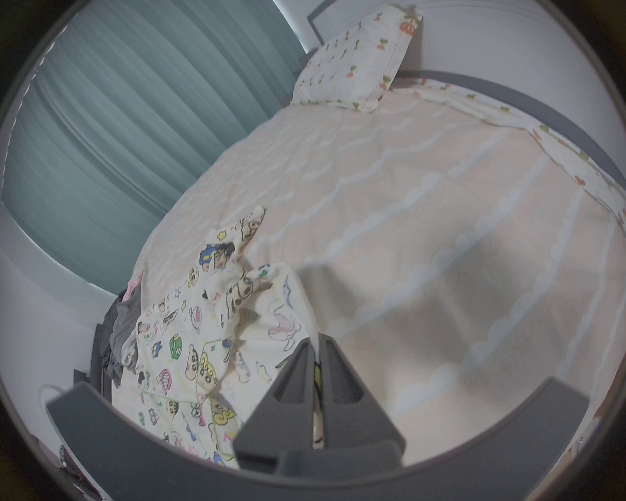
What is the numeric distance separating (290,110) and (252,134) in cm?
24.5

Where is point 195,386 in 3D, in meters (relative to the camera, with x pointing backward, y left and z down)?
(-0.166, 0.164, 0.188)

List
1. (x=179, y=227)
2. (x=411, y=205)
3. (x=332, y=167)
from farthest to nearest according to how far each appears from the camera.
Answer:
(x=179, y=227)
(x=332, y=167)
(x=411, y=205)

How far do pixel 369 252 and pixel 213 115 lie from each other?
146.6 cm

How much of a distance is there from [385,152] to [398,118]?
13.9 cm

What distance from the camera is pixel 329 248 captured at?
191 millimetres

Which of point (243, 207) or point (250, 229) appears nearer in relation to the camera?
point (250, 229)

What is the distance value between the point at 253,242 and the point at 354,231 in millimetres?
163

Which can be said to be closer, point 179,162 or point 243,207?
point 243,207

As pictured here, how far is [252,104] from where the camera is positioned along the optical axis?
97.8 centimetres

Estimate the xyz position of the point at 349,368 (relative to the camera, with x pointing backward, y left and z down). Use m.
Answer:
(-0.061, -0.015, 0.048)

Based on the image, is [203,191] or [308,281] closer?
[308,281]

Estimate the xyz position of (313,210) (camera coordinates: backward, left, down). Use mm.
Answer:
(-234, -2, -57)

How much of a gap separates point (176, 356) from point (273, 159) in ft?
1.604

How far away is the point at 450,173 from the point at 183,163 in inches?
62.74

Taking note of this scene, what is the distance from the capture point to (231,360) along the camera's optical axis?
172 millimetres

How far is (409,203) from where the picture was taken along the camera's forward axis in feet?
0.554

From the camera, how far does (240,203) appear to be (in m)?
0.367

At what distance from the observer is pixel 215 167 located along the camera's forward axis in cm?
79.8

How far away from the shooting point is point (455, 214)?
0.454ft

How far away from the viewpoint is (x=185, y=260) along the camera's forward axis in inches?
14.88

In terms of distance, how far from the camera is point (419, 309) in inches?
4.79

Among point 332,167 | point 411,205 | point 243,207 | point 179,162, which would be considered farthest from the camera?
point 179,162
